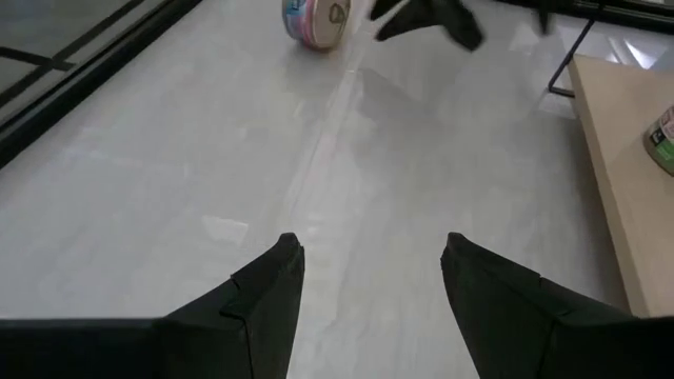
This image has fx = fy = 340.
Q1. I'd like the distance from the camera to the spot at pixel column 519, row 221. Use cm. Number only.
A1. 28.7

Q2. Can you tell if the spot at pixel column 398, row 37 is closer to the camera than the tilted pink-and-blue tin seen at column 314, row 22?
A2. no

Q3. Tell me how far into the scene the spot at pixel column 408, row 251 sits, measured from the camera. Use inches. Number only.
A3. 10.2

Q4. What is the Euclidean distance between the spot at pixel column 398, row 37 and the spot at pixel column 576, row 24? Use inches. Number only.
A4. 12.3

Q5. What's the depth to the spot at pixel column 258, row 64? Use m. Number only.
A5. 0.387

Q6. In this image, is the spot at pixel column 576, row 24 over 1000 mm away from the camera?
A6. no

